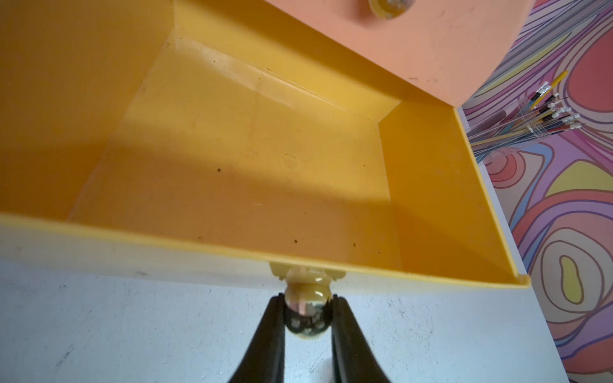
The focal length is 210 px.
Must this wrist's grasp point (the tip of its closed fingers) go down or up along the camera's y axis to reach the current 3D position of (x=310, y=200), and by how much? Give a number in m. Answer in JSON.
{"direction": "up", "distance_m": 0.041}

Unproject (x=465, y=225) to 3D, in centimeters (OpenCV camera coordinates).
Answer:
(10.4, 2.3, 14.2)

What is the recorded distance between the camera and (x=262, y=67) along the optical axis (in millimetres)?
172

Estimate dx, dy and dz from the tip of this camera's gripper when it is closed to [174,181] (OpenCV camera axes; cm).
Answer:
(-7.9, -5.4, 3.2)

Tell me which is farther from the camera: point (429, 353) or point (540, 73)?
point (540, 73)

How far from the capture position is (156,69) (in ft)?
0.46

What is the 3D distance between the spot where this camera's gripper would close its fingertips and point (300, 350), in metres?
0.17

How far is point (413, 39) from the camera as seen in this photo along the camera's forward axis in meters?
0.11

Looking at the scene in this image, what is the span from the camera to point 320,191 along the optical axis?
0.547 feet

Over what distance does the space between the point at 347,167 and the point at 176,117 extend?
131 mm

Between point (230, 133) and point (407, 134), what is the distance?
5.98 inches

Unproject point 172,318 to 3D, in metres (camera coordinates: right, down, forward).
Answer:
(-0.116, 0.105, 0.184)

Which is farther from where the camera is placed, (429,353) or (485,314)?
(485,314)

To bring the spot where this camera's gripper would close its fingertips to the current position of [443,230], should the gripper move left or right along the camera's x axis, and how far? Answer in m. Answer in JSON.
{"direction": "right", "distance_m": 0.096}

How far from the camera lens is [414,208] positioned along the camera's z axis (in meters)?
0.17

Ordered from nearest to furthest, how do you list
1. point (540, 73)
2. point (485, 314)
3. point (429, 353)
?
point (429, 353) → point (485, 314) → point (540, 73)

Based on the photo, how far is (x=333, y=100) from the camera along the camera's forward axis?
0.20m

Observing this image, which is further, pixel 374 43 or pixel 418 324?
pixel 418 324

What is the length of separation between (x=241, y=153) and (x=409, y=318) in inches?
12.05

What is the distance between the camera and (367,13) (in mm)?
98

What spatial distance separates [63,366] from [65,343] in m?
0.01

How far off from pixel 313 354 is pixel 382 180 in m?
0.18

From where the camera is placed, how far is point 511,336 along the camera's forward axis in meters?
0.39

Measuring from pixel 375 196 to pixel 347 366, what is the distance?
14.0 cm

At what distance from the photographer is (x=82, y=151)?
10.1 centimetres

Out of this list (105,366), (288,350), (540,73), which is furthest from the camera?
(540,73)

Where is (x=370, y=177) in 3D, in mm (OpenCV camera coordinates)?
(56, -8, 193)
